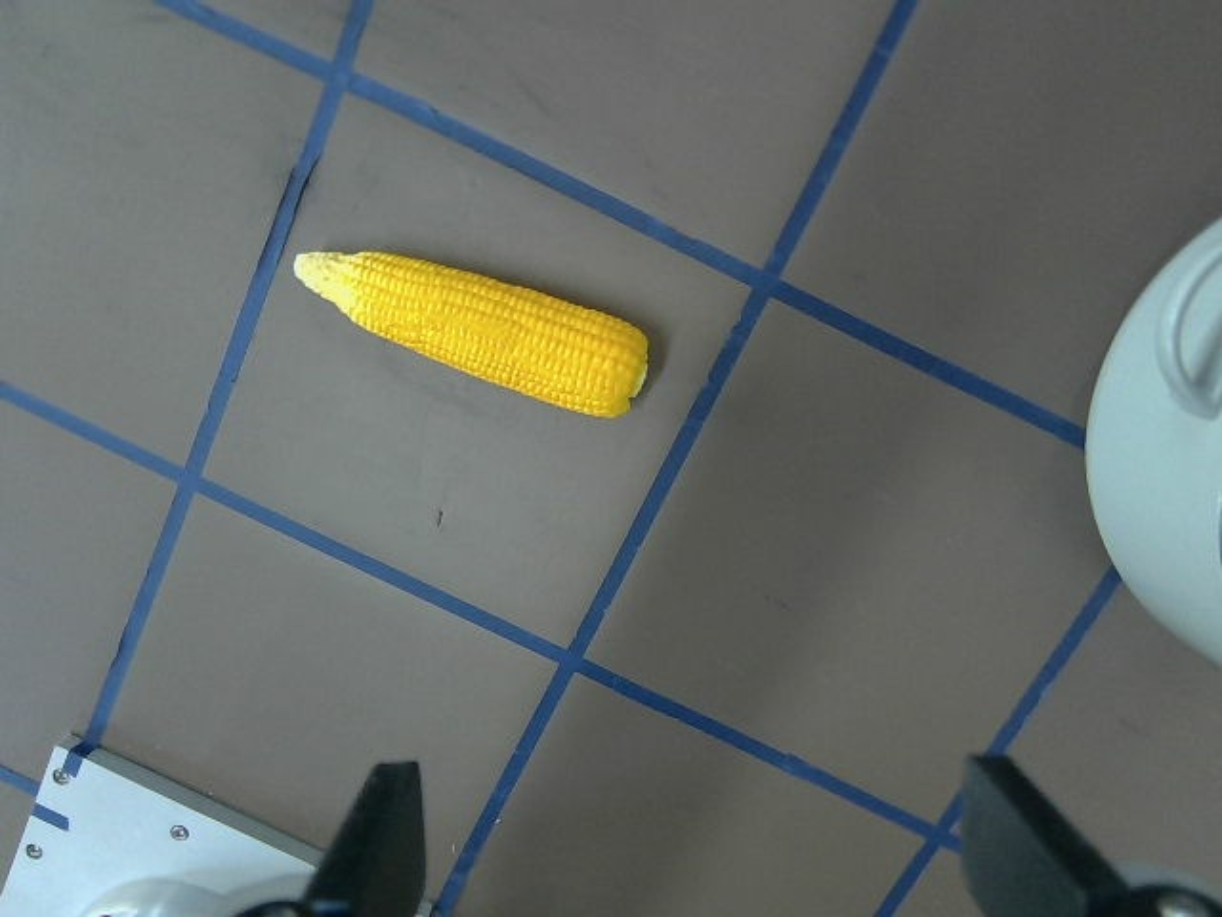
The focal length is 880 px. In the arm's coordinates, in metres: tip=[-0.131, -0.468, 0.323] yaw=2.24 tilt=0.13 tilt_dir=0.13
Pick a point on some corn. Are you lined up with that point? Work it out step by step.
Corn: pixel (566, 354)
Going straight down, the gripper lands at: (680, 437)
Error right in the image ≈ -0.056 m
Error up in the image ≈ 0.049 m
Image right, in the arm's axes = (cos(yaw), sin(yaw)) = (cos(2.24), sin(2.24)) = (-0.620, 0.784)
Image up, in the arm's axes = (-sin(yaw), cos(yaw)) = (-0.784, -0.620)
Move = error right × image right + error up × image up = -0.056 × (-0.620, 0.784) + 0.049 × (-0.784, -0.620) = (-0.004, -0.074) m
Target = tip + move = (-0.131, -0.468) + (-0.004, -0.074) = (-0.135, -0.542) m
Length of the move = √((-0.004)² + (-0.074)²) = 0.074 m
Lined up (within 0.02 m)? 0.074 ≥ 0.02, so no
